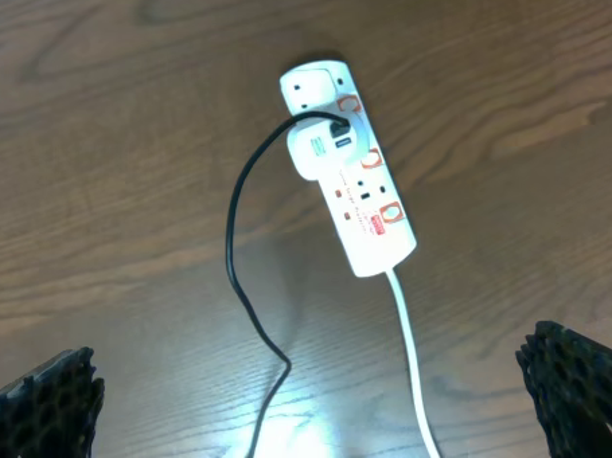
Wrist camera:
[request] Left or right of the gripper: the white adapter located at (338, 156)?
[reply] right
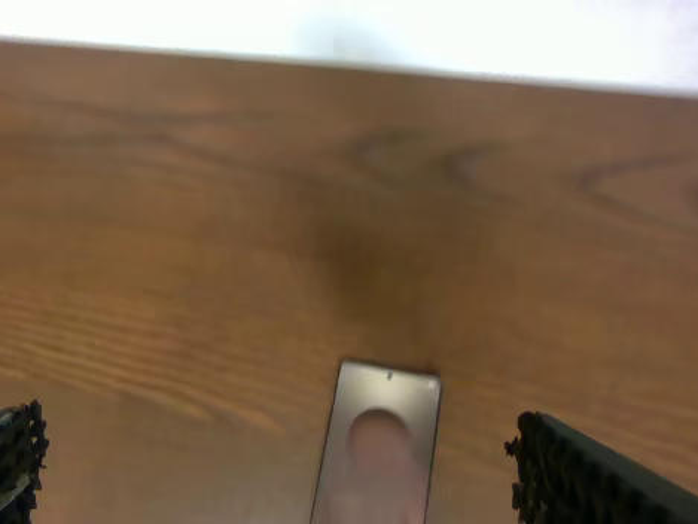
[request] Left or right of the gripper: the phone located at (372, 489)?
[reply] right
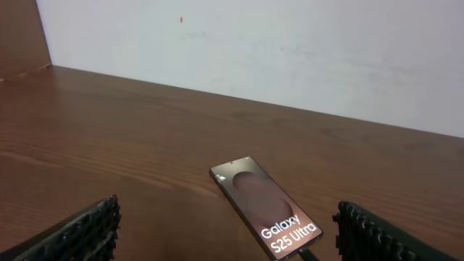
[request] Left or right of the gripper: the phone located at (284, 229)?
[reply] right
